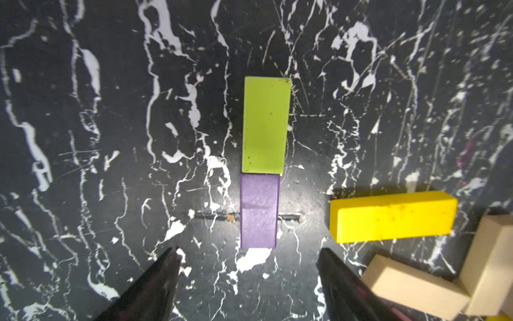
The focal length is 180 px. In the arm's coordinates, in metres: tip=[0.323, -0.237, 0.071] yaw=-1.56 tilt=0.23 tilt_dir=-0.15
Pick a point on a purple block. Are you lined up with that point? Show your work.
Purple block: pixel (260, 210)
Going straight down, the gripper lands at: (249, 213)
Offset right in the image ≈ 0.008 m
Offset up in the image ≈ 0.004 m
Image right, in the arm's axes = (cos(yaw), sin(yaw)) = (cos(-1.56), sin(-1.56)) = (0.011, -1.000)
Image up, in the arm's axes = (-sin(yaw), cos(yaw)) = (1.000, 0.011)
Move = offset right × image right + offset up × image up = 0.008 × (0.011, -1.000) + 0.004 × (1.000, 0.011) = (0.004, -0.008) m
Target = tip + move = (0.323, -0.237) + (0.004, -0.008) = (0.327, -0.245) m
Distance to move = √(0.004² + (-0.008)²) = 0.009 m
Lined up (within 0.02 m)? 0.009 < 0.02, so yes
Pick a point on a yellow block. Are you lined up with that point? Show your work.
Yellow block: pixel (392, 217)
Going straight down, the gripper lands at: (249, 213)
Offset right in the image ≈ 0.110 m
Offset up in the image ≈ -0.003 m
Image right, in the arm's axes = (cos(yaw), sin(yaw)) = (cos(-1.56), sin(-1.56)) = (0.011, -1.000)
Image up, in the arm's axes = (-sin(yaw), cos(yaw)) = (1.000, 0.011)
Move = offset right × image right + offset up × image up = 0.110 × (0.011, -1.000) + (-0.003) × (1.000, 0.011) = (-0.002, -0.110) m
Target = tip + move = (0.323, -0.237) + (-0.002, -0.110) = (0.321, -0.347) m
Distance to move = √((-0.002)² + (-0.110)²) = 0.110 m
Lined up (within 0.02 m)? 0.110 ≥ 0.02, so no
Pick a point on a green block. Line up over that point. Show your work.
Green block: pixel (265, 124)
Going straight down, the gripper lands at: (249, 213)
Offset right in the image ≈ 0.011 m
Offset up in the image ≈ 0.063 m
Image right, in the arm's axes = (cos(yaw), sin(yaw)) = (cos(-1.56), sin(-1.56)) = (0.011, -1.000)
Image up, in the arm's axes = (-sin(yaw), cos(yaw)) = (1.000, 0.011)
Move = offset right × image right + offset up × image up = 0.011 × (0.011, -1.000) + 0.063 × (1.000, 0.011) = (0.063, -0.010) m
Target = tip + move = (0.323, -0.237) + (0.063, -0.010) = (0.386, -0.247) m
Distance to move = √(0.063² + (-0.010)²) = 0.064 m
Lined up already (within 0.02 m)? 0.064 ≥ 0.02, so no
